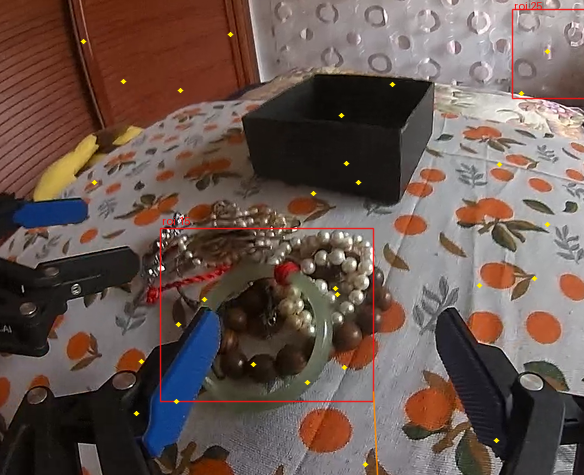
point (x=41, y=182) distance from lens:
0.47 m
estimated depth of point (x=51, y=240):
0.27 m
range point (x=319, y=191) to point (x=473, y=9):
2.00 m
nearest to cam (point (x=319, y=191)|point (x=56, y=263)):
Point (x=56, y=263)
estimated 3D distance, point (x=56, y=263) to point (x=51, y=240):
0.21 m
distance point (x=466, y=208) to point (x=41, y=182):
0.64 m
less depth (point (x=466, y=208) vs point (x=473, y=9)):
Point (x=466, y=208)
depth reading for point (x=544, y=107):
0.94 m
